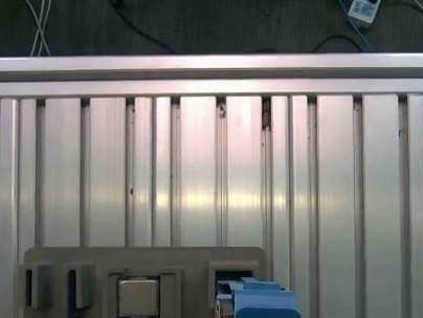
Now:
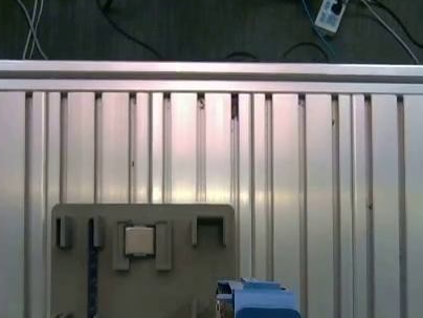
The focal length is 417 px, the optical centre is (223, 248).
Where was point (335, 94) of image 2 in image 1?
[403, 95]
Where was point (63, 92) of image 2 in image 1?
[39, 99]
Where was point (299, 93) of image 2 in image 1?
[354, 95]
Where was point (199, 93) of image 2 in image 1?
[218, 97]
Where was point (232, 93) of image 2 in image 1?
[263, 96]
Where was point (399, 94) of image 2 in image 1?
out of view
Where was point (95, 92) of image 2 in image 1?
[81, 98]
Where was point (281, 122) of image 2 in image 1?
[329, 133]
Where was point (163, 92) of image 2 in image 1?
[171, 97]
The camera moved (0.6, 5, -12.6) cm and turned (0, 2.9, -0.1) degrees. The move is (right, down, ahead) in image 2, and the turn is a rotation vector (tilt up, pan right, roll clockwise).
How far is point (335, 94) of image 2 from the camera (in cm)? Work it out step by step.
Match in image 1: (403, 95)
Lens distortion: small
Without the rotation = (403, 95) rotated by (0, -2.9, 0.1) degrees = (379, 98)
Parallax in x = 379 - 335 = 44 px
Pixels from centre = 379 - 223 = 156 px
Depth = (focal length × move right - pixels from centre × move ahead) / parallax = (417 × 0.6 - 156 × (-12.6)) / 44 = (250.2 - (-1965.6)) / 44 = 2215.8 / 44 = 50.4 cm
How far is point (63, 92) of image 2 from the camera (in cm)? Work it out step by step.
Match in image 1: (39, 99)
Lens distortion: small
Without the rotation = (39, 99) rotated by (0, -2.9, 0.1) degrees = (13, 95)
Parallax in x = 13 - 63 = -50 px
Pixels from centre = 13 - 223 = -210 px
Depth = (focal length × move right - pixels from centre × move ahead) / parallax = (417 × 0.6 - (-210) × (-12.6)) / (-50) = (250.2 - 2646) / (-50) = -2395.8 / (-50) = 47.9 cm
